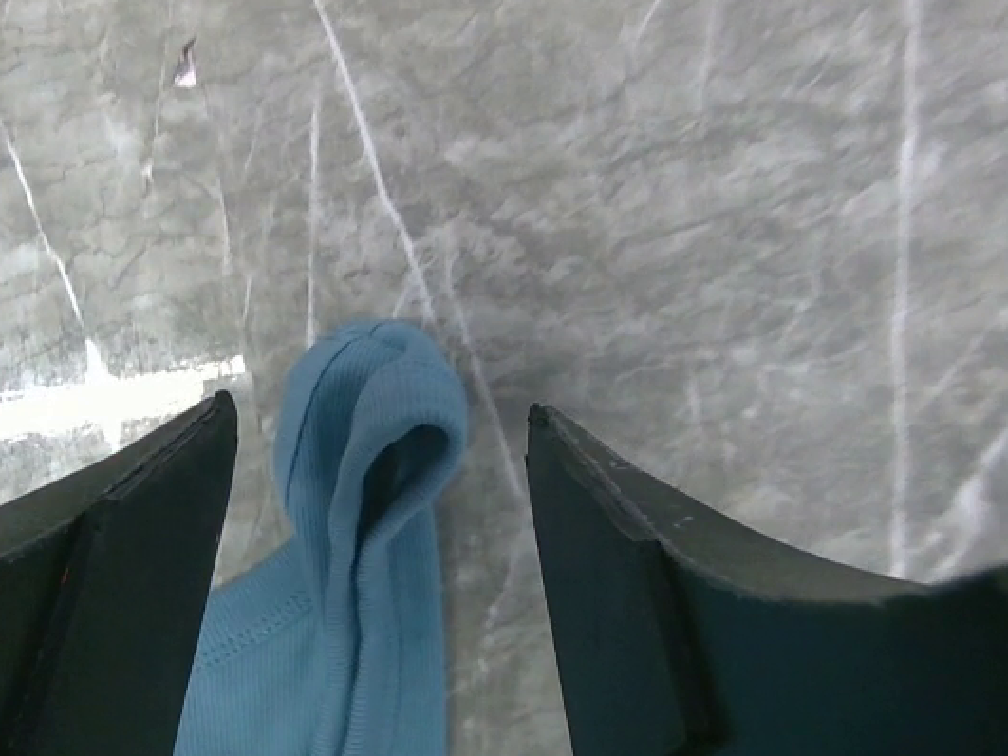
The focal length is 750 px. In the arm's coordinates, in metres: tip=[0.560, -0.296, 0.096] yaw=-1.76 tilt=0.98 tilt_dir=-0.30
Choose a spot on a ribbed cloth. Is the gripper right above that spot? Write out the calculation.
Ribbed cloth: pixel (317, 684)
Going straight down, the gripper lands at: (365, 414)
Offset right in the image ≈ -0.008 m
Offset up in the image ≈ -0.078 m
Image right, in the arm's axes = (cos(yaw), sin(yaw)) = (cos(-1.76), sin(-1.76)) = (-0.188, -0.982)
Image up, in the arm's axes = (-sin(yaw), cos(yaw)) = (0.982, -0.188)
Move = offset right × image right + offset up × image up = -0.008 × (-0.188, -0.982) + (-0.078) × (0.982, -0.188) = (-0.075, 0.023) m
New position = tip + move = (0.560, -0.296) + (-0.075, 0.023) = (0.485, -0.273) m
Distance to move = √((-0.075)² + 0.023²) = 0.078 m
Lined up (within 0.02 m)? 0.078 ≥ 0.02, so no
